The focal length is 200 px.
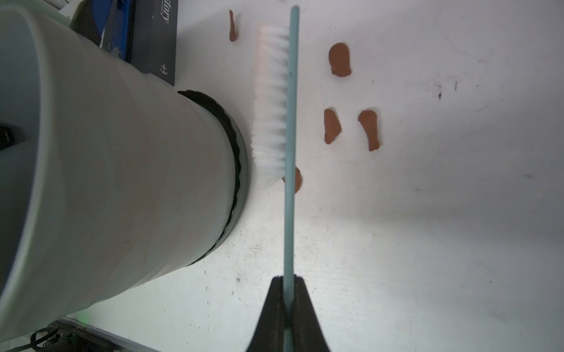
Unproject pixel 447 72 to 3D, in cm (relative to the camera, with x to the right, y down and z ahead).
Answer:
(14.9, -8.7, 17.9)

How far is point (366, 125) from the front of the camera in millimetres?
197

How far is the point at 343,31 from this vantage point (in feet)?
0.720

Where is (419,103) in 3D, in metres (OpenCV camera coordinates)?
(0.127, -0.063, 0.185)

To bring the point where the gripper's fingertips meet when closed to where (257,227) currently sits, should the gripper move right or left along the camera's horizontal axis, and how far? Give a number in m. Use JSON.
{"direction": "left", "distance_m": 0.031}

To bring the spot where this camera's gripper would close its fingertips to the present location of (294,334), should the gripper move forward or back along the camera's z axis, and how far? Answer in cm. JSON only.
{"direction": "back", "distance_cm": 3.5}

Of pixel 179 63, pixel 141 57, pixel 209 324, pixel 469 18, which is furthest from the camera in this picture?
pixel 179 63

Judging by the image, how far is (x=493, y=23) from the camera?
171 mm

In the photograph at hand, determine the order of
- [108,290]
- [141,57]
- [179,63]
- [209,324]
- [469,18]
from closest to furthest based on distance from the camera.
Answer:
[108,290] → [469,18] → [209,324] → [141,57] → [179,63]

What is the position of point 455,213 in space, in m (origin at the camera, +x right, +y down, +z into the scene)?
(0.146, 0.030, 0.166)

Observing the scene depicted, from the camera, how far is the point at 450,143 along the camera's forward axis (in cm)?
17.2

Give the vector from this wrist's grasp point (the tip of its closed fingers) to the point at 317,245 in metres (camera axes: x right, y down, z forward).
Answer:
(0.036, 0.018, 0.110)

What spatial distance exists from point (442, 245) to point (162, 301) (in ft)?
1.125

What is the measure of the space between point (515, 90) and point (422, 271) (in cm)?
15.8

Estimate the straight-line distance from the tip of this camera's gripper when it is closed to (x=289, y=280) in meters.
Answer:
0.021

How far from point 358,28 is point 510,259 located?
9.31 inches

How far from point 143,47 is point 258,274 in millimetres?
335

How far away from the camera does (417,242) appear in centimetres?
17.4

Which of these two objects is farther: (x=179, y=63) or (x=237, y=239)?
(x=179, y=63)

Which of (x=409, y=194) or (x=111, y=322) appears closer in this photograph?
(x=409, y=194)

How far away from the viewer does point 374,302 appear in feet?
0.594

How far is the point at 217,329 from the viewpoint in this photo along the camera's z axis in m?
0.240

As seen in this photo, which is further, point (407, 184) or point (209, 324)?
point (209, 324)

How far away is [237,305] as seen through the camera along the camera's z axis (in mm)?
233

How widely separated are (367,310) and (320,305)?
0.044 m

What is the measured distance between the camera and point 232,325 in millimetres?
232

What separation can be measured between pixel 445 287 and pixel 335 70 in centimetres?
21.5
